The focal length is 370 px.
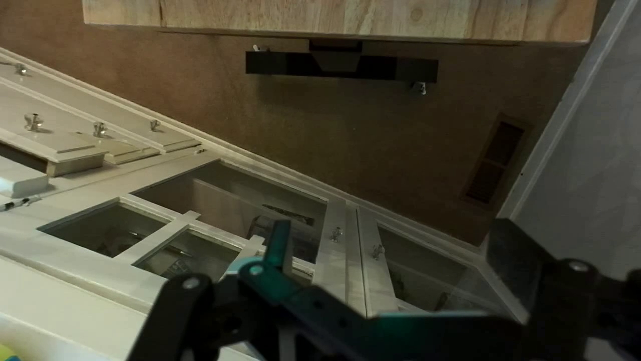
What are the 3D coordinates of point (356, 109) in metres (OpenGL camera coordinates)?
(0.119, 0.266, -1.330)

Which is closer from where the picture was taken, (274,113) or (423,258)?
(423,258)

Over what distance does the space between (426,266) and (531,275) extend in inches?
41.76

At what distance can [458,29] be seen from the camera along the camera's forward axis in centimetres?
43.1

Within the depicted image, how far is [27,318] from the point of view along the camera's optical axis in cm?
32.3

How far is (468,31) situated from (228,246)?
50.6cm

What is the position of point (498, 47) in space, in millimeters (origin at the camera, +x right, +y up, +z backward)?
(604, 467, -1267)

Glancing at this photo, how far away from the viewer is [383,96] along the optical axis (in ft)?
4.309

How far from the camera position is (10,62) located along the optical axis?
3.996 feet

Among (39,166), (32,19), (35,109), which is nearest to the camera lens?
(39,166)

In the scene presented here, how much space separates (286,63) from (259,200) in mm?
458

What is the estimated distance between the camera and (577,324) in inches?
3.31

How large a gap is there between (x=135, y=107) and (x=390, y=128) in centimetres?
93.8

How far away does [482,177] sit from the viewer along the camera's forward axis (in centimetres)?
138.2

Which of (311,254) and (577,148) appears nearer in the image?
(311,254)

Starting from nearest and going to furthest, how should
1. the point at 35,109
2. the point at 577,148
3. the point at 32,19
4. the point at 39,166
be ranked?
the point at 39,166 < the point at 35,109 < the point at 577,148 < the point at 32,19

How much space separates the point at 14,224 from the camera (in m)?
0.472

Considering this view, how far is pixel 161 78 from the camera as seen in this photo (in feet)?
4.416

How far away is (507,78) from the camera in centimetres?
129.0

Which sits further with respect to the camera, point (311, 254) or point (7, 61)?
point (7, 61)

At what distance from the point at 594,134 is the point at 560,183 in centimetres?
17.8

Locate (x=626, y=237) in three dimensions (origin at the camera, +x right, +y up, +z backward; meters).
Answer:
(0.719, -0.130, -0.872)

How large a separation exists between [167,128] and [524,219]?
131.4 cm
